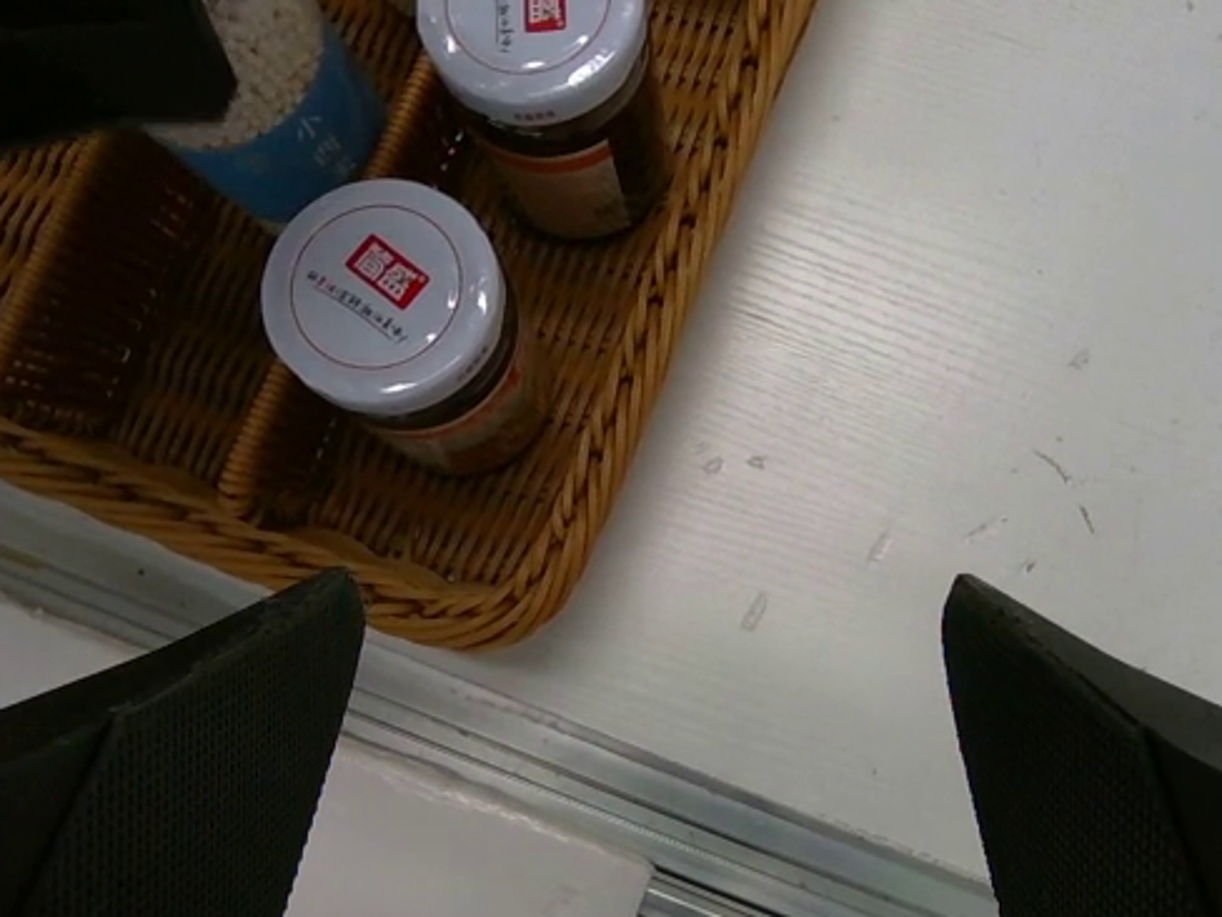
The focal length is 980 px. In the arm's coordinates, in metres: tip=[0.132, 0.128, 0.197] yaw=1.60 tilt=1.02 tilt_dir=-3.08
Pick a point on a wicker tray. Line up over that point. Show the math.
Wicker tray: pixel (78, 349)
Where the gripper would land: (697, 611)
Offset right in the image ≈ -0.205 m
Offset up in the image ≈ 0.083 m
Image right, in the arm's axes = (cos(yaw), sin(yaw)) = (cos(1.60), sin(1.60)) = (-0.029, 1.000)
Image up, in the arm's axes = (-sin(yaw), cos(yaw)) = (-1.000, -0.029)
Move = offset right × image right + offset up × image up = -0.205 × (-0.029, 1.000) + 0.083 × (-1.000, -0.029) = (-0.077, -0.207) m
Goal = tip + move = (0.132, 0.128) + (-0.077, -0.207) = (0.055, -0.079) m
Distance to move = √((-0.077)² + (-0.207)²) = 0.221 m
Lined up already (within 0.02 m)? 0.221 ≥ 0.02, so no
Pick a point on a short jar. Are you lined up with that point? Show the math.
Short jar: pixel (391, 311)
Where the gripper would land: (697, 611)
Offset right in the image ≈ -0.074 m
Offset up in the image ≈ 0.073 m
Image right, in the arm's axes = (cos(yaw), sin(yaw)) = (cos(1.60), sin(1.60)) = (-0.029, 1.000)
Image up, in the arm's axes = (-sin(yaw), cos(yaw)) = (-1.000, -0.029)
Move = offset right × image right + offset up × image up = -0.074 × (-0.029, 1.000) + 0.073 × (-1.000, -0.029) = (-0.071, -0.076) m
Goal = tip + move = (0.132, 0.128) + (-0.071, -0.076) = (0.061, 0.052) m
Distance to move = √((-0.071)² + (-0.076)²) = 0.104 m
Lined up (within 0.02 m)? 0.104 ≥ 0.02, so no
